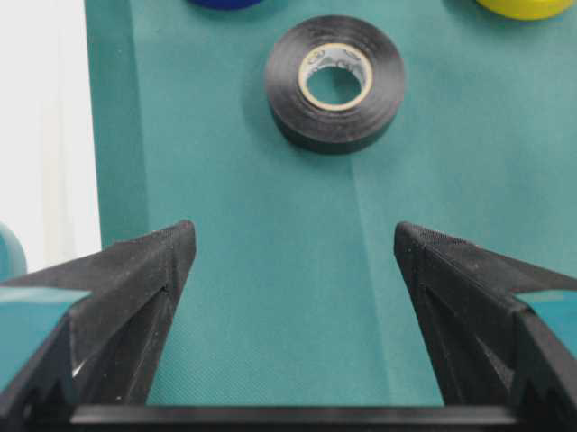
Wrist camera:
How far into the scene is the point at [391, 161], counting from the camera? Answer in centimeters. 29.5 centimeters
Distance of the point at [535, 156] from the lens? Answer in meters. 0.294 meters
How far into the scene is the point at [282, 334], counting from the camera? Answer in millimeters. 272 millimeters
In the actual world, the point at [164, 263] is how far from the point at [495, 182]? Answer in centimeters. 20.5 centimeters
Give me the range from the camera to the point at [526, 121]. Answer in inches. 11.8 inches
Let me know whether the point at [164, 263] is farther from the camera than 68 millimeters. yep
